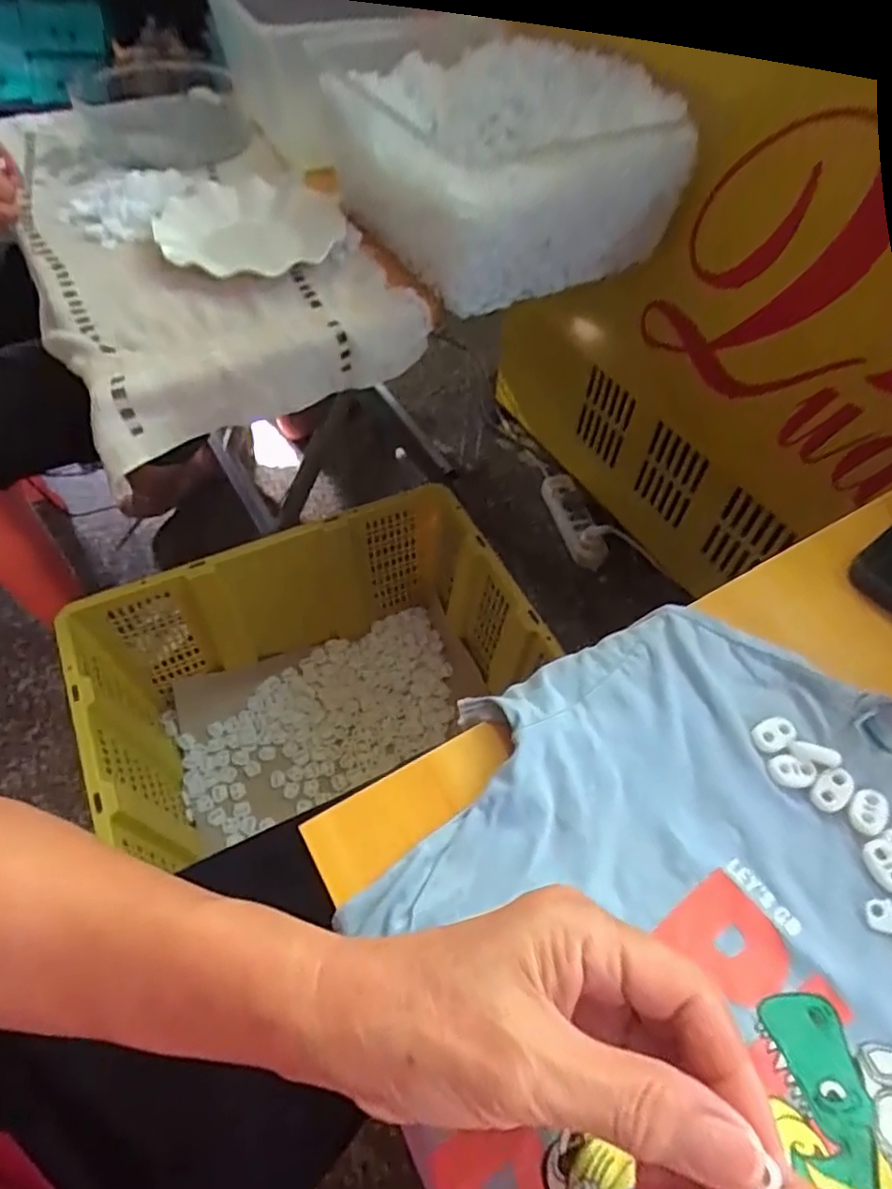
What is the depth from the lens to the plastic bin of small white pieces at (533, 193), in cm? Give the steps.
Edges: (330, 141), (698, 141)
True size across the view ≈ 38.3 cm
Apparent size = 698 - 330 = 368 px
Focal length ≈ 640 px
Distance from the camera = focal length · true size / apparent size = 640 · 38.3 / 368 = 66.6 cm
